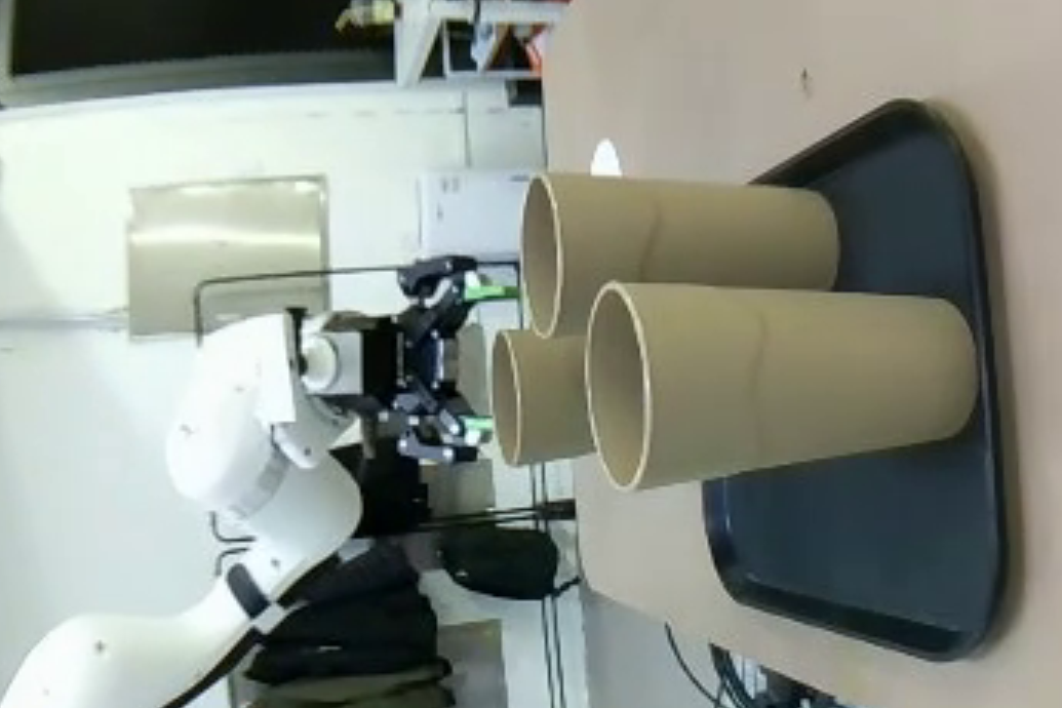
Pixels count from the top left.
How wide must the gripper open to fit around the cup at 712,383?
A. 3 inches
B. 4 inches
Answer: A. 3 inches
What's the biggest dimension of the cup at 712,383?
A. 2 inches
B. 3 inches
C. 5 inches
D. 7 inches
Answer: D. 7 inches
Depth estimate for the cup at 712,383, please.
A. 17 inches
B. 31 inches
Answer: A. 17 inches
I'm wondering how far the black tray at 881,546 is from the cup at 712,383.
A. 17 inches
B. 11 inches
C. 8 inches
Answer: C. 8 inches
